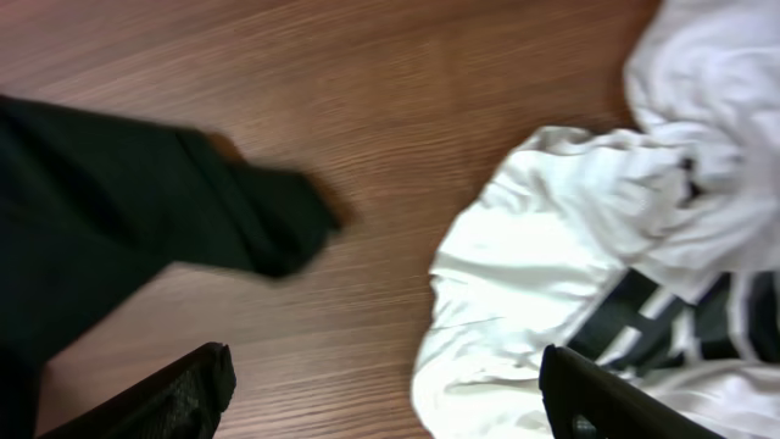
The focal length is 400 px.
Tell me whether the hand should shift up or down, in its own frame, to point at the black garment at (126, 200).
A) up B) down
B
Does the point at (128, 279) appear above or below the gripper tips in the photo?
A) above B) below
A
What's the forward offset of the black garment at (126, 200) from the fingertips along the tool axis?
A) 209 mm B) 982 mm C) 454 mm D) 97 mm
A
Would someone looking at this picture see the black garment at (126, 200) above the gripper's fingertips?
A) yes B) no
A
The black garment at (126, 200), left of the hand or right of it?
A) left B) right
A
